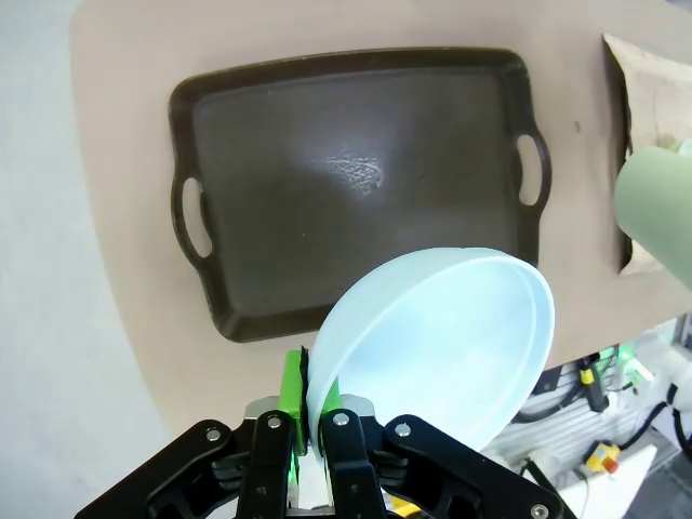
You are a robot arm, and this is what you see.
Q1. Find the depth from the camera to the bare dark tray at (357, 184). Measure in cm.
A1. 41.3 centimetres

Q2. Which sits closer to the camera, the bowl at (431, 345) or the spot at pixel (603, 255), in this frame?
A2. the bowl at (431, 345)

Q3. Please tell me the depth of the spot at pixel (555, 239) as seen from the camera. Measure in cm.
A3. 47.0 centimetres

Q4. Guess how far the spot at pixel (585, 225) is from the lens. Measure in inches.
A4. 18.5 inches

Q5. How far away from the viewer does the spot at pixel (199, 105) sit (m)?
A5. 0.370 metres

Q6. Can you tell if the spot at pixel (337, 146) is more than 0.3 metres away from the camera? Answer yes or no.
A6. yes

